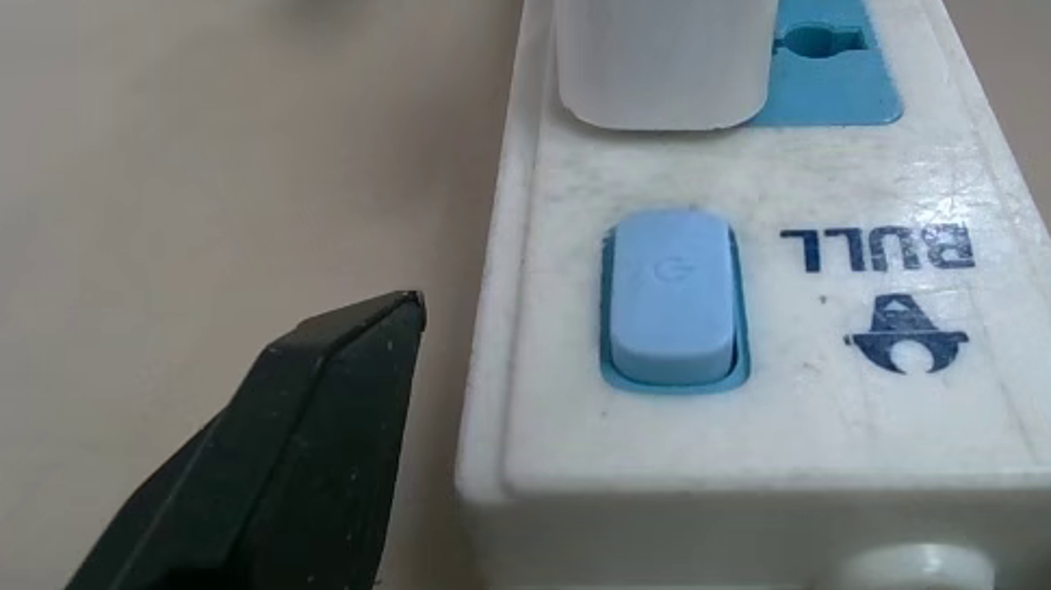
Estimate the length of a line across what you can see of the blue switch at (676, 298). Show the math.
Actual size ~ 1.1 cm
Edge pixels: (610, 298), (737, 298)
Apparent size = 737 - 610 = 127 px
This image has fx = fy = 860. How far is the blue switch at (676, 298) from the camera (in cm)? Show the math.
Depth = focal length * actual size / apparent size = 860 * 1.1 / 127 = 7.4 cm
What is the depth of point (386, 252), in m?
0.13
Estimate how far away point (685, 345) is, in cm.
7.3
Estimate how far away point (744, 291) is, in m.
0.08
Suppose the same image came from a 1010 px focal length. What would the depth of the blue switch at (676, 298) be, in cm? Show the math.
Depth = focal length * actual size / apparent size = 1010 * 1.1 / 127 = 8.7 cm
